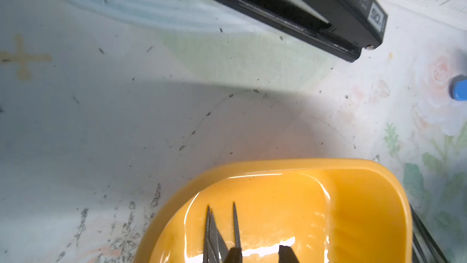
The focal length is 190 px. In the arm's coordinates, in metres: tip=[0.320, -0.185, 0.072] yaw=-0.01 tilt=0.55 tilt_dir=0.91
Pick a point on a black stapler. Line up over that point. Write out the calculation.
Black stapler: pixel (311, 0)
Going straight down, the gripper lands at: (234, 206)
Offset right in the image ≈ 0.045 m
Offset up in the image ≈ 0.137 m
Image right, in the arm's axes = (cos(yaw), sin(yaw)) = (cos(-0.01), sin(-0.01)) = (1.000, -0.010)
Image up, in the arm's axes = (-sin(yaw), cos(yaw)) = (0.010, 1.000)
Move = offset right × image right + offset up × image up = 0.045 × (1.000, -0.010) + 0.137 × (0.010, 1.000) = (0.046, 0.137) m
New position = tip + move = (0.320, -0.185) + (0.046, 0.137) = (0.366, -0.048) m
Length of the move = √(0.046² + 0.137²) = 0.145 m
Lined up to begin with (within 0.02 m)? 0.145 ≥ 0.02, so no
